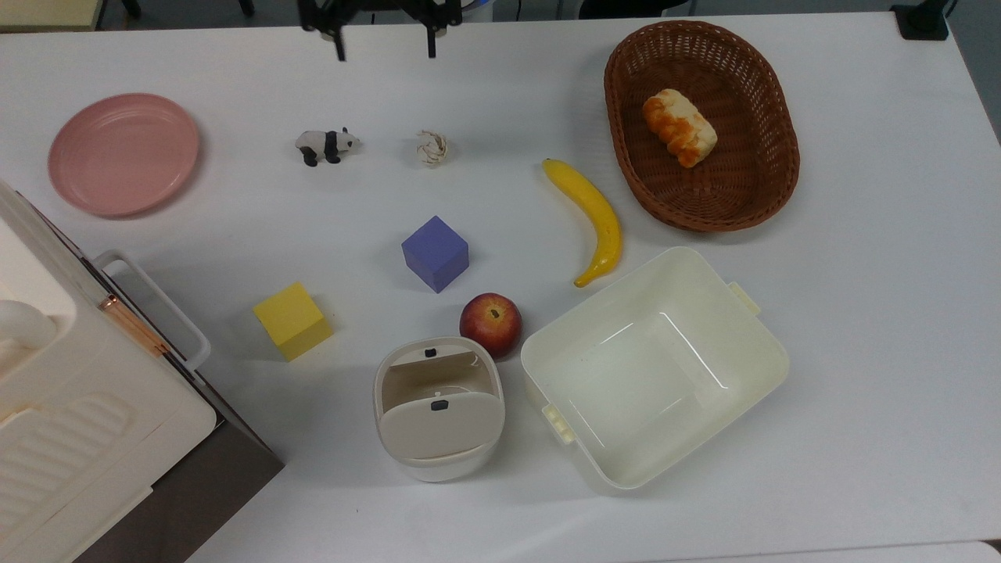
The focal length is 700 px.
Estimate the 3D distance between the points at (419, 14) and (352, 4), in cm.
6.0
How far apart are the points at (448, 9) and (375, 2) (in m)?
0.07
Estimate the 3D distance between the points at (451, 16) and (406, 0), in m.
0.05
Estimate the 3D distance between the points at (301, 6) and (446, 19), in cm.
13.0
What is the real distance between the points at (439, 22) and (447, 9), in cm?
2.1
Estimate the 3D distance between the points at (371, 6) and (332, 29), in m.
0.05
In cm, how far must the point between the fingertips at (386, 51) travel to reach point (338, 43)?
5.2
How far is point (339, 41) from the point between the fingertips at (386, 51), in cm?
5.2
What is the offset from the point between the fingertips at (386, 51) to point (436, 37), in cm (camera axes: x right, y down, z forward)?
5.2, -0.7, -2.1
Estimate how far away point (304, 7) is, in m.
0.62
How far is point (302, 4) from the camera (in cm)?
61.4
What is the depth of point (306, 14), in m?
0.62
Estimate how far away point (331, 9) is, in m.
0.65
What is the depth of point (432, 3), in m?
0.65
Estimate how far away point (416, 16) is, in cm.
63.4
